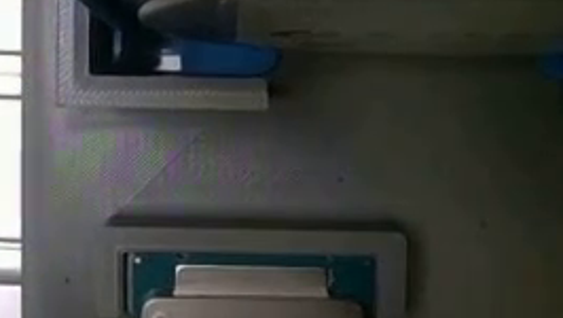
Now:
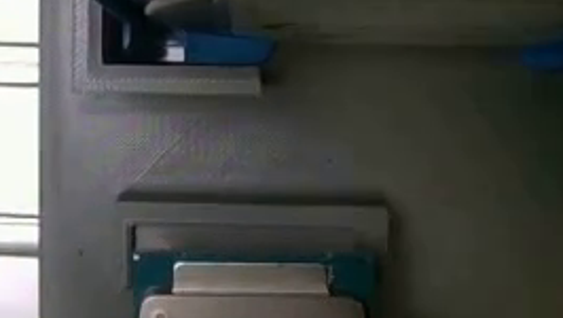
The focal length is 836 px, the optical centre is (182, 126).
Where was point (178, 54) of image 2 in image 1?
[174, 63]
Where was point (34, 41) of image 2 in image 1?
[17, 49]
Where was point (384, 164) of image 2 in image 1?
[399, 182]
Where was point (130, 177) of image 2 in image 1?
[121, 195]
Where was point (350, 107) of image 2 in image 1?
[362, 120]
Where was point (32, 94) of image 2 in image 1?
[14, 107]
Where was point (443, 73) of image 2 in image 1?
[463, 83]
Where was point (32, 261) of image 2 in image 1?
[15, 289]
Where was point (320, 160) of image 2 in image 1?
[329, 178]
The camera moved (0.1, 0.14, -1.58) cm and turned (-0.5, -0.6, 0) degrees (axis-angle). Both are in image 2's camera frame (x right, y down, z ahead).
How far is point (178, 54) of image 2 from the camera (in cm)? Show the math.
In image 1: (174, 63)
Lens distortion: small
Without the rotation = (174, 63) rotated by (0.5, 0.6, 0) degrees = (183, 56)
Disparity in x = 183 − 178 = 5 px, too small to triangulate
Depth by eye ≈ 16.9 cm
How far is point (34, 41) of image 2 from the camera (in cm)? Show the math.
In image 1: (17, 49)
Lens distortion: small
Without the rotation = (17, 49) rotated by (0.5, 0.6, 0) degrees = (26, 42)
Disparity in x = 26 − 34 = -8 px, too small to triangulate
Depth by eye ≈ 19.0 cm
